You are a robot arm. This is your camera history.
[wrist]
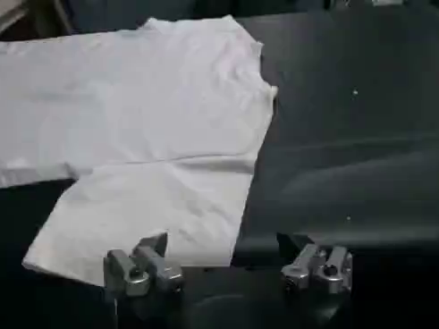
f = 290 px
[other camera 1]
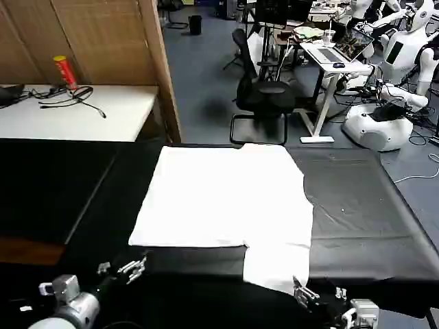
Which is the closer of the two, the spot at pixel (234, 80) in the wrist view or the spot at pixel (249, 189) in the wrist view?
spot at pixel (249, 189) in the wrist view
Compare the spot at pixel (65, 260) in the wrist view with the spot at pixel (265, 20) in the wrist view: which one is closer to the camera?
spot at pixel (65, 260) in the wrist view
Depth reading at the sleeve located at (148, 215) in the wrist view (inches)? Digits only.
11.5
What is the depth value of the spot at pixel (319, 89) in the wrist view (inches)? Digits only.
18.0
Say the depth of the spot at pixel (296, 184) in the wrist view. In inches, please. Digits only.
12.7
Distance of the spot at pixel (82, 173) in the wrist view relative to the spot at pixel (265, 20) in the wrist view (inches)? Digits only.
22.0
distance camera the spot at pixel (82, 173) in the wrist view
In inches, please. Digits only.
13.5
